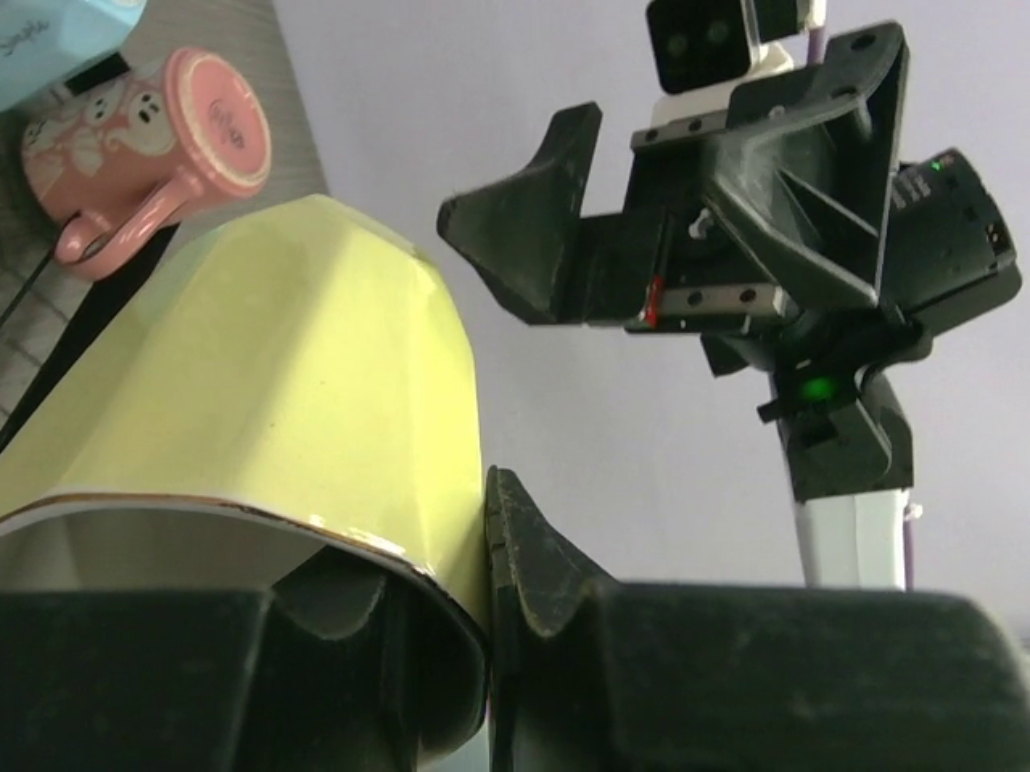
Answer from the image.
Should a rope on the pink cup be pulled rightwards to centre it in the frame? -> yes
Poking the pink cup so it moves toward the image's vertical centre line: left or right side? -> left
